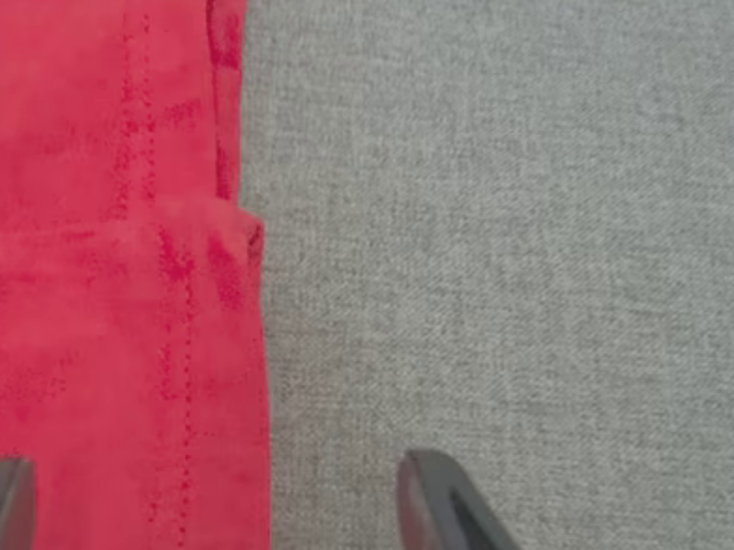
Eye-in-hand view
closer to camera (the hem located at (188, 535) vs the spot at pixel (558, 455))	the hem located at (188, 535)
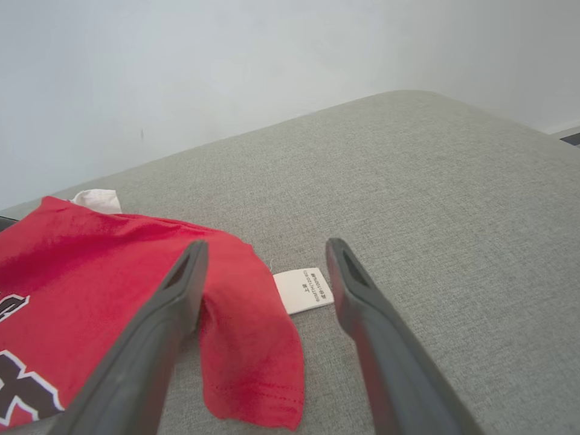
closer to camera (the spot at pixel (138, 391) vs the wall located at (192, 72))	the spot at pixel (138, 391)
